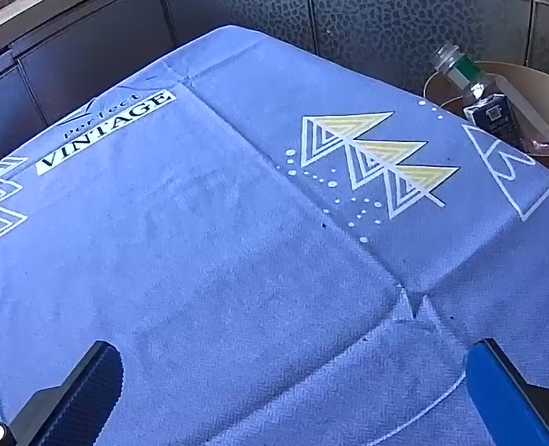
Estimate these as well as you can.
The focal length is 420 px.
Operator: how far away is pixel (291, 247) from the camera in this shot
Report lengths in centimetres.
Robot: 27.3 cm
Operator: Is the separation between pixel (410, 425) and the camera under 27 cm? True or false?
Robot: true
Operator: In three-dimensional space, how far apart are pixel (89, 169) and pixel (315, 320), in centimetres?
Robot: 26.6 cm
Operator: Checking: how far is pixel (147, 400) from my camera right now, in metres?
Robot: 0.217 m
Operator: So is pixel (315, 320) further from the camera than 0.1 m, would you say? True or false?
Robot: true
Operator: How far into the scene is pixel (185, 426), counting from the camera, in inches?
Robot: 8.1 in
